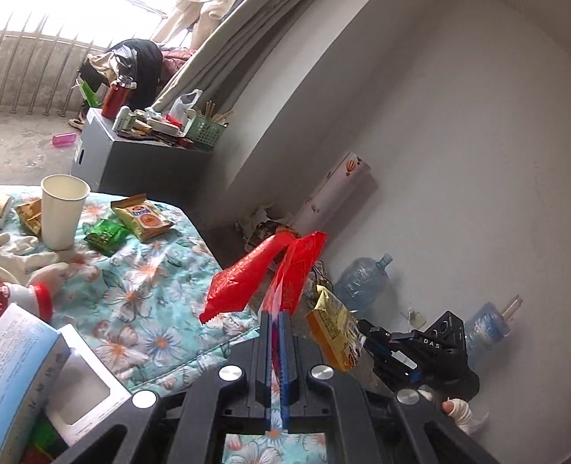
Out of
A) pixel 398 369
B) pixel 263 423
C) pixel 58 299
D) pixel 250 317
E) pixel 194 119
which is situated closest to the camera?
pixel 263 423

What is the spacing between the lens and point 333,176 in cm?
152.8

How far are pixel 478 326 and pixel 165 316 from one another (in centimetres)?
158.6

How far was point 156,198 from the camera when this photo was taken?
1.179 meters

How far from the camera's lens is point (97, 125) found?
0.847m

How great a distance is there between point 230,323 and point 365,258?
1279 millimetres

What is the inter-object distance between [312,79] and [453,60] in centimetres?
107.0

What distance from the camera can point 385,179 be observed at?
5.250 ft

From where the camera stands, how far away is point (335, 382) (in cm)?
7.2

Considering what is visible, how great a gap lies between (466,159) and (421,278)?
79.8 centimetres

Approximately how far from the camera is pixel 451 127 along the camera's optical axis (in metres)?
1.378

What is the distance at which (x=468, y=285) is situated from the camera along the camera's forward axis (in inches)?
55.10

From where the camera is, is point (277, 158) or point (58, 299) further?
point (277, 158)

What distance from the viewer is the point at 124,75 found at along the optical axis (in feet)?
3.359

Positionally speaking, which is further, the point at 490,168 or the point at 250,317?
the point at 490,168

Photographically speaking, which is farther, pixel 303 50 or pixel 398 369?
pixel 303 50

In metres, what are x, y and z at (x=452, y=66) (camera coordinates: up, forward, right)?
(1.112, 1.309, 1.107)

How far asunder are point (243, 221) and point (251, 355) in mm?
1634

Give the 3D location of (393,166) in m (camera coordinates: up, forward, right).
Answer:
(0.415, 1.571, 0.669)

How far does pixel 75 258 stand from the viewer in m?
0.286

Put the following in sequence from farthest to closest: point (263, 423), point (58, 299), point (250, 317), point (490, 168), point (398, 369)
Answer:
point (490, 168) > point (250, 317) > point (398, 369) > point (58, 299) > point (263, 423)

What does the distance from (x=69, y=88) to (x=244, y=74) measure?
1409 mm

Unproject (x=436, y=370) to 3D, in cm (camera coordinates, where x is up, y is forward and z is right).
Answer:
(-15.8, 25.7, 18.2)
